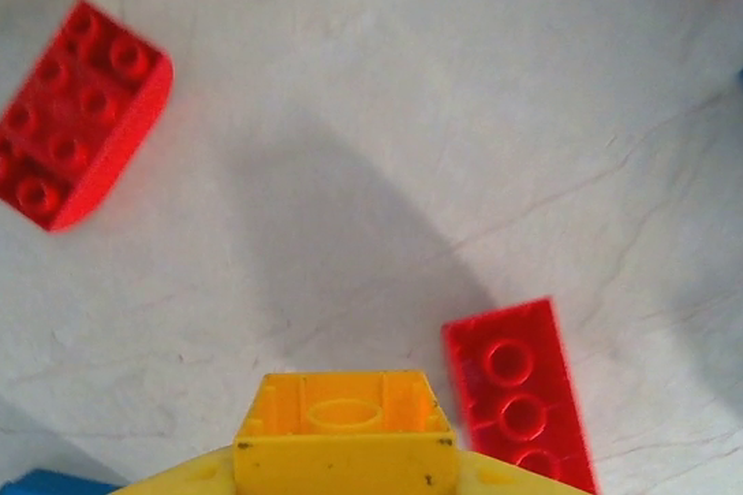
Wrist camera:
Looking through the camera, the red lego @ [93, 97] is about 6.1 inches away.
